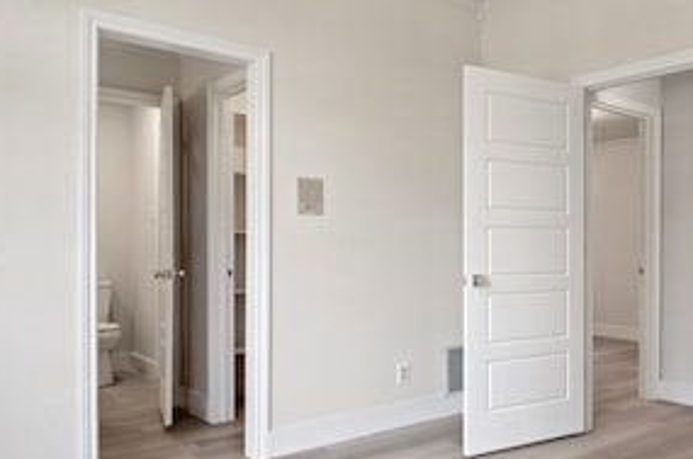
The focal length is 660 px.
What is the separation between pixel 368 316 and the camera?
13.3 ft

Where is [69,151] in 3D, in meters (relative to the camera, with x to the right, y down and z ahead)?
(-1.15, -0.34, 3.24)

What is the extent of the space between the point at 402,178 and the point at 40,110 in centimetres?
194

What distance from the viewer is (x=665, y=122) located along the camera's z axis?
4.72 metres

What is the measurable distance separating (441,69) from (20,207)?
255 cm

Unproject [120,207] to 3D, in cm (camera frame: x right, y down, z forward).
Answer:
(-195, -19, 663)

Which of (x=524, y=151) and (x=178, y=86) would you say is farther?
(x=178, y=86)

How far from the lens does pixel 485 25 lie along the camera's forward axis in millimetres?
4607

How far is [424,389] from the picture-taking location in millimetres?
4254

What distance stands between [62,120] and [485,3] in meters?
2.80

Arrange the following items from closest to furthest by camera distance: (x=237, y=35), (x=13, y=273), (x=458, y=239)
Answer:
1. (x=13, y=273)
2. (x=237, y=35)
3. (x=458, y=239)

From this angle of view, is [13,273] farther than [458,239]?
No

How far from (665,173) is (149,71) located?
3.83 m

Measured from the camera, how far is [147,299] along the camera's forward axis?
6.35 m

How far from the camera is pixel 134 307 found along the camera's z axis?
21.3 ft

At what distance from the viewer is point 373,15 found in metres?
4.14

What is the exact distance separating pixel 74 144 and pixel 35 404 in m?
1.13

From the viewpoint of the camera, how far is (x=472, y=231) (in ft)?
11.5

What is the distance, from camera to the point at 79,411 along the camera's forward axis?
3.24 m

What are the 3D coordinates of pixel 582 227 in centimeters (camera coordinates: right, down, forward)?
(145, -2, 381)

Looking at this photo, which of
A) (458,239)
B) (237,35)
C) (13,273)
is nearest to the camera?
(13,273)

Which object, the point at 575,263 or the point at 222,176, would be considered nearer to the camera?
the point at 575,263

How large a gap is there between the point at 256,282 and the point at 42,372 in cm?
104
